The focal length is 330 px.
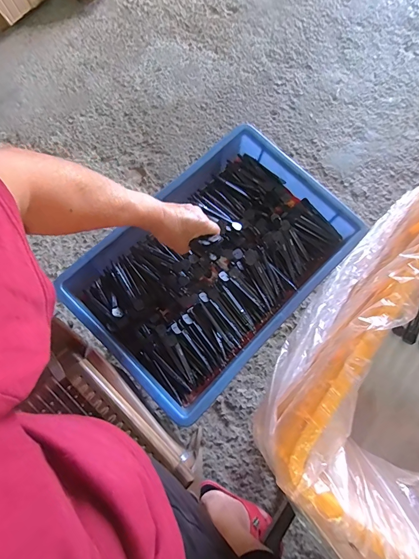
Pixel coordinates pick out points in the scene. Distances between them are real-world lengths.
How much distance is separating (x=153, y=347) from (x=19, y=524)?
0.360 m

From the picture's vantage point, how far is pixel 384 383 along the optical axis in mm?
487

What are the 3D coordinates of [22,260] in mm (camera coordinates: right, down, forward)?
(-129, -13, 231)

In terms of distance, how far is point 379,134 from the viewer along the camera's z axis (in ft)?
3.379

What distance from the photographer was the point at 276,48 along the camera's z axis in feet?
3.611

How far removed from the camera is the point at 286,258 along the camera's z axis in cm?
57.6

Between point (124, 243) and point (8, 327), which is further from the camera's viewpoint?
point (124, 243)

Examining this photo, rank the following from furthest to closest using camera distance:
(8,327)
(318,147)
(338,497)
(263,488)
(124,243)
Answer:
(318,147), (263,488), (124,243), (338,497), (8,327)

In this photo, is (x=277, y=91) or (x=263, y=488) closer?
(x=263, y=488)

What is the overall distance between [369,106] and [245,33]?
0.473 metres

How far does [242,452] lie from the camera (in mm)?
799

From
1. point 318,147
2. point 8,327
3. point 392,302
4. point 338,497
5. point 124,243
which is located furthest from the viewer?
point 318,147

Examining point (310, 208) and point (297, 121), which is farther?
point (297, 121)

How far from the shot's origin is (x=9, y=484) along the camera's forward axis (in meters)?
0.174

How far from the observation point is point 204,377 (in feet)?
1.767

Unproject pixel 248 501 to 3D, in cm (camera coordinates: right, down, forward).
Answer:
(8.9, 50.1, 75.6)

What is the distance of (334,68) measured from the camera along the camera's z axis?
3.581 feet

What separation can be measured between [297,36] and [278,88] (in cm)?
22.3

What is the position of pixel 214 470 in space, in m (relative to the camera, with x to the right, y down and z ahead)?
(0.012, 0.445, 0.782)

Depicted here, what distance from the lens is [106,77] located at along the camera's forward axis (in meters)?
1.072

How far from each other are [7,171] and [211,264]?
14.61 inches

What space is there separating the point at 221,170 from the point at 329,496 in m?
0.523

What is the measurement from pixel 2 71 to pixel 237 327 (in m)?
1.146
